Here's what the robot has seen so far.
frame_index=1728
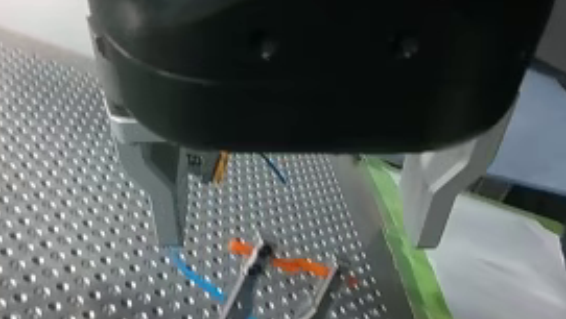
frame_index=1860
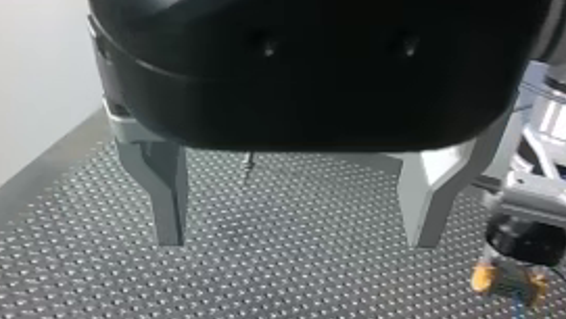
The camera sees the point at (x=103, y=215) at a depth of 732 mm.
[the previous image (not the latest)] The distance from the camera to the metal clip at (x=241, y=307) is 187 mm.
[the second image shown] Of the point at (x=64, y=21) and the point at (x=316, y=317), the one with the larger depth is the point at (x=64, y=21).
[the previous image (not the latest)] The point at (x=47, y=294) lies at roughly 373 mm from the camera.
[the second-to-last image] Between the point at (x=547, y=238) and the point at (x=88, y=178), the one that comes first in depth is the point at (x=88, y=178).
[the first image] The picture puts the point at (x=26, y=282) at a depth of 372 mm.
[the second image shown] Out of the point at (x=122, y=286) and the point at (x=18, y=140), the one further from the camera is the point at (x=18, y=140).
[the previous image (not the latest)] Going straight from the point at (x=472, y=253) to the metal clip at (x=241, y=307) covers 566 mm.
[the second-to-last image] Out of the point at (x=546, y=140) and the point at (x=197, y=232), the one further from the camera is the point at (x=546, y=140).
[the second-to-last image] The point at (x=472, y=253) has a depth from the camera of 705 mm.
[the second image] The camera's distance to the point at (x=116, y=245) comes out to 691 mm.
